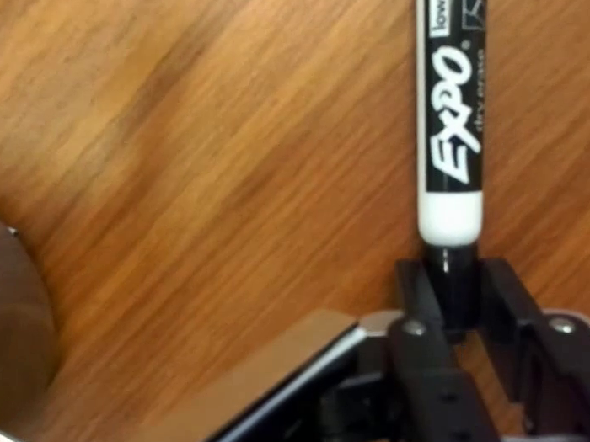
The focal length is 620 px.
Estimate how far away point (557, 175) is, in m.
0.183
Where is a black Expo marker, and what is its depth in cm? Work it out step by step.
Location: (452, 136)
Endpoints: (417, 126), (483, 127)
Apparent size = √((483 − 417)² + (127 − 126)²) = 66 px
Physical size ≈ 1.7 cm
Distance = focal length × physical size / apparent size = 620 × 1.7 / 66 = 16.0 cm
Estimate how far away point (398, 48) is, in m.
0.175
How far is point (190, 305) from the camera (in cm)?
18.8
